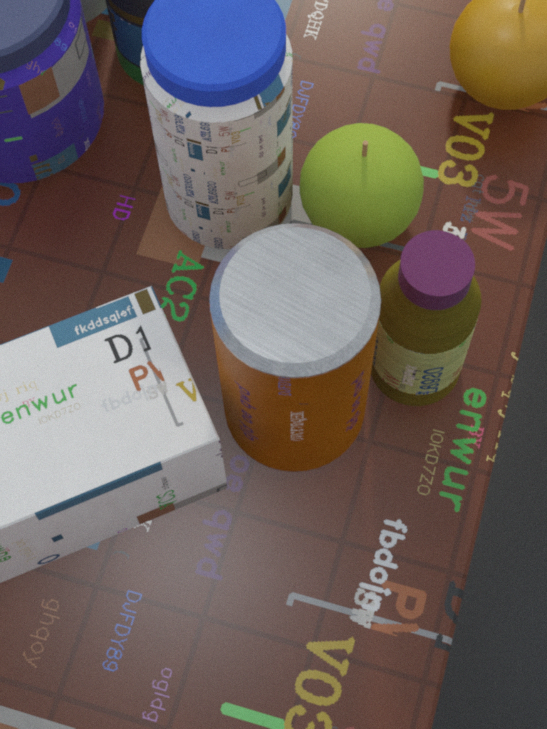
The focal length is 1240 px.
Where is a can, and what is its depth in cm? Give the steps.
Position in the image: (295, 344)
Endpoints: (214, 336), (372, 358)
Size in the image = √((372 − 214)² + (358 − 336)²) = 160 px
True size ≈ 6.6 cm
Depth = focal length × true size ÷ size in the image = 1240 × 6.6 ÷ 160 = 51.1 cm
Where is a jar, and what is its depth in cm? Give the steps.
Position in the image: (221, 114)
Endpoints: (152, 124), (292, 124)
Size in the image = 292 − 152 = 140 px
True size ≈ 6.3 cm
Depth = focal length × true size ÷ size in the image = 1240 × 6.3 ÷ 140 = 55.8 cm
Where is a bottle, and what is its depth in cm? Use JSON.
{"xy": [426, 319], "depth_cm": 51.1}
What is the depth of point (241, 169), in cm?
55.0
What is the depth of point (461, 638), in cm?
147.2
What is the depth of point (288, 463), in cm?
56.0
